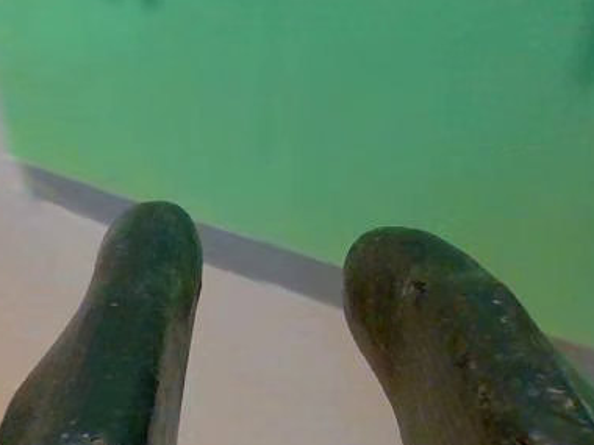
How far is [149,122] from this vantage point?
0.290 meters

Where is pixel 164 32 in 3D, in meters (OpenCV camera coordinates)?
(-0.055, -0.080, 0.258)

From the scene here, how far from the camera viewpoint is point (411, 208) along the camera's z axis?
27.6 centimetres

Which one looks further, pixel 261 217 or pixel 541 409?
pixel 261 217

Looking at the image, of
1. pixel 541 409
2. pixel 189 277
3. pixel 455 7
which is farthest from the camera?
pixel 455 7

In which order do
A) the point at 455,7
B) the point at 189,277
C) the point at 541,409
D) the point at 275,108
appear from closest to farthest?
the point at 541,409 < the point at 189,277 < the point at 455,7 < the point at 275,108

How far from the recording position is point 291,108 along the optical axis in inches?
10.33

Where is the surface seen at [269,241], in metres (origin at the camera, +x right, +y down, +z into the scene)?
(-0.014, 0.009, 0.313)

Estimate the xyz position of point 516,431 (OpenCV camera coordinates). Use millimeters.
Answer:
(20, 19, 61)

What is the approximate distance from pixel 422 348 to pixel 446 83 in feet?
0.583

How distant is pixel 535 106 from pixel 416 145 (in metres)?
0.045

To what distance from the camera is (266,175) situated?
0.947 ft

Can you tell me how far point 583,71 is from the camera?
221 mm

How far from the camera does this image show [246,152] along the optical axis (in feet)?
0.931

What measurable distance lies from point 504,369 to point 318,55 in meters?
0.197

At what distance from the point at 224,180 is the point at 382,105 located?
8.7 cm

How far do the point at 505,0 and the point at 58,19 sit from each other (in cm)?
18.4

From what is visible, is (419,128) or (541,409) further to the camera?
(419,128)

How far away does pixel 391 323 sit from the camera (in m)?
0.086

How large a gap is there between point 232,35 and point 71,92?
0.095 m

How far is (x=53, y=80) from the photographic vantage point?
0.962 ft

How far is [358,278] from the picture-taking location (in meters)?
0.097

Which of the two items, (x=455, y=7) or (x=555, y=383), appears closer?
(x=555, y=383)
